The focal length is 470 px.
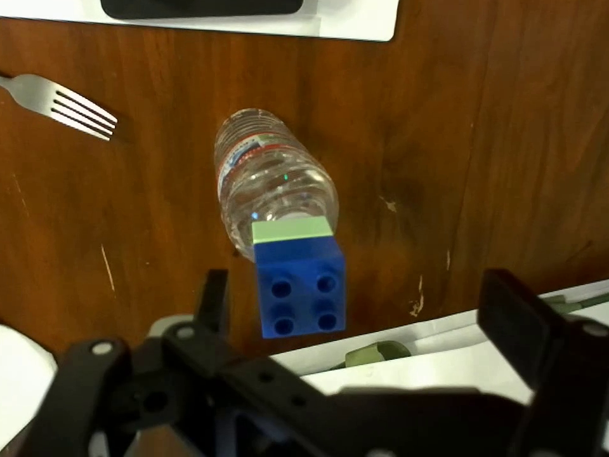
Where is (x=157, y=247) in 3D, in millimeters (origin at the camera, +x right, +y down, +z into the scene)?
(-129, 17, 398)

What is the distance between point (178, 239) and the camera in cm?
40.0

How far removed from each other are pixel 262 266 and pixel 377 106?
26.4 centimetres

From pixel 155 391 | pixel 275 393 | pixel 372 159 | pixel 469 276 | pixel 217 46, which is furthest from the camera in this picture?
pixel 469 276

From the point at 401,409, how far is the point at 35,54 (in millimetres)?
347

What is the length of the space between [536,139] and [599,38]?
0.297 ft

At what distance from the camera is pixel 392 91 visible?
1.270 feet

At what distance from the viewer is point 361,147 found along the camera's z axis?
40.1 centimetres

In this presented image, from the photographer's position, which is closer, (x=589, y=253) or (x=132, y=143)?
(x=132, y=143)

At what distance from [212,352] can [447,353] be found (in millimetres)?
395

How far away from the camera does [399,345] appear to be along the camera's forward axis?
0.450 meters

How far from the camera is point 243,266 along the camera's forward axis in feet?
1.391

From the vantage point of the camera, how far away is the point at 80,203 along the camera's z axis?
0.368 metres

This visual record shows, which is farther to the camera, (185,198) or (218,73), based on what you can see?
(185,198)

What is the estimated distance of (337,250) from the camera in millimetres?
171

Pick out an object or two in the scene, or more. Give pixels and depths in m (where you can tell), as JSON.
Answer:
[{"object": "water bottle", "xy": [271, 167]}, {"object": "stacked blocks", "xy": [300, 276], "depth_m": 0.165}]

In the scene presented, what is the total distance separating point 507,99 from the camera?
41.2cm

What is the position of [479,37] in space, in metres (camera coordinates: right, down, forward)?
(0.139, -0.153, 0.385)
